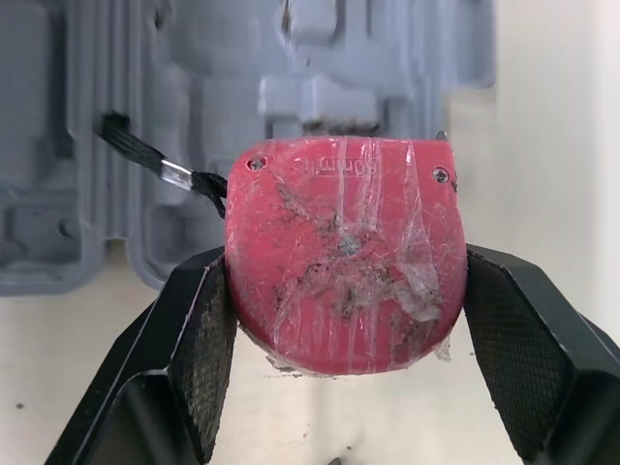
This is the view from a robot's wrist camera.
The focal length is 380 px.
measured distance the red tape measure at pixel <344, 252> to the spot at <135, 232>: 0.086 metres
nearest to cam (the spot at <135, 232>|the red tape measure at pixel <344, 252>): the red tape measure at pixel <344, 252>
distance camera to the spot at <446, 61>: 0.149 metres
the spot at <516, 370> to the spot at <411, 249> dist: 0.031 metres
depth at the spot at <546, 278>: 0.072 metres
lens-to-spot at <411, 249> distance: 0.087 metres
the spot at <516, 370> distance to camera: 0.070 metres
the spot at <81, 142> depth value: 0.131 metres
